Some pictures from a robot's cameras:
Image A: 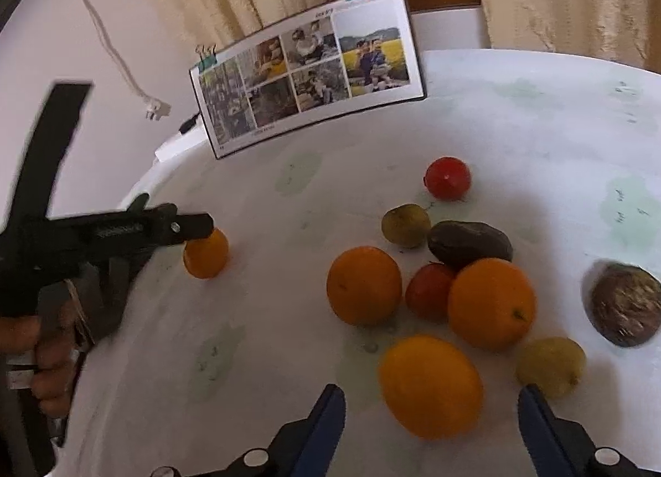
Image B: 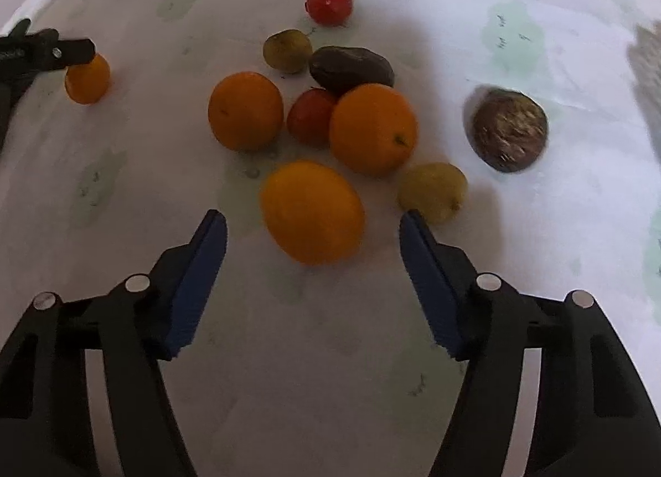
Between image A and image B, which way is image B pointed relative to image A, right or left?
right

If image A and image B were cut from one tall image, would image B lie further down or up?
down

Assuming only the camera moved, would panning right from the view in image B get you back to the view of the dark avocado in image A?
no

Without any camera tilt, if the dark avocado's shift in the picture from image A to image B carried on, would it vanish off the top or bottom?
top

